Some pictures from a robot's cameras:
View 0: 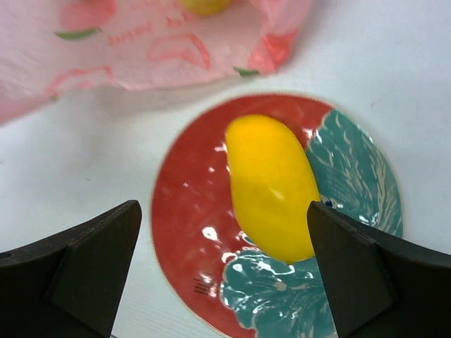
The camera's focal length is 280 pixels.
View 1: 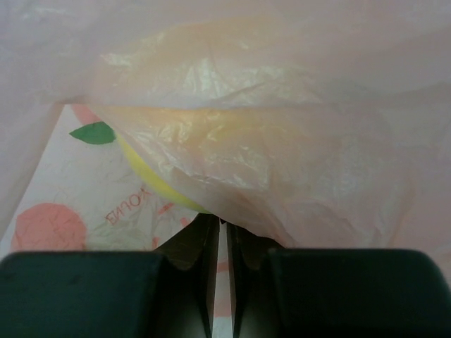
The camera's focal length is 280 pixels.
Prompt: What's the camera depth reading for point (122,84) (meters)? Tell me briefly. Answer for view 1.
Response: Estimated at 0.178 m.

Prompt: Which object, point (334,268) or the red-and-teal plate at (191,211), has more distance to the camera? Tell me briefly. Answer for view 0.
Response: The red-and-teal plate at (191,211) is the farther one.

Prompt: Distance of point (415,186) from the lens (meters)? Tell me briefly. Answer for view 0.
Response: Looks like 0.221 m.

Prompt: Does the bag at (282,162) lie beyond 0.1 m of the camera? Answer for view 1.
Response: Yep

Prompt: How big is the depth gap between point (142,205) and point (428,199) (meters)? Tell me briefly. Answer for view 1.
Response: That's about 0.050 m.

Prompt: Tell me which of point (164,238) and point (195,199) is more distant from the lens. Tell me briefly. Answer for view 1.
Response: Point (164,238) is deeper.

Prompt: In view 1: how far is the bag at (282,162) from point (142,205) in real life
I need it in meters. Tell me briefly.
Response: ~0.095 m

